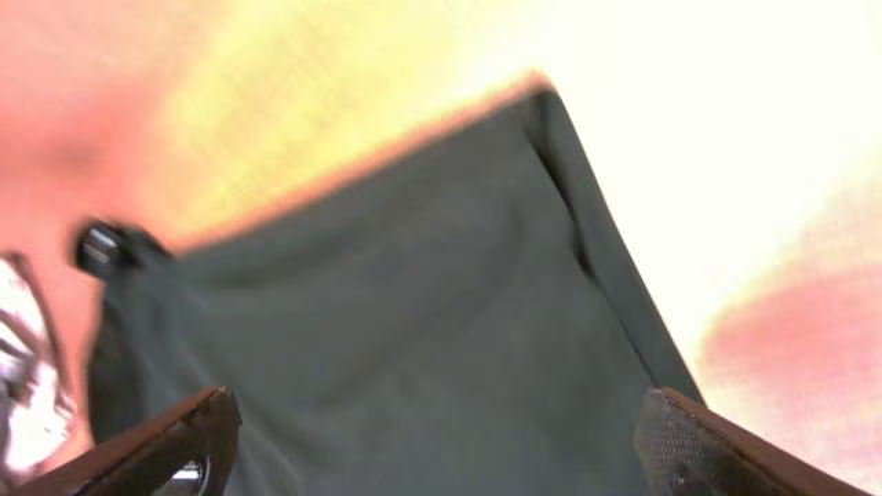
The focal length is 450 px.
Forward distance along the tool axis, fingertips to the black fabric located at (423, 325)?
166 mm
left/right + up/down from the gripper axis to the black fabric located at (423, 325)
left by 10 mm, down by 93 mm
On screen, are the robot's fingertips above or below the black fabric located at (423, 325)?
below
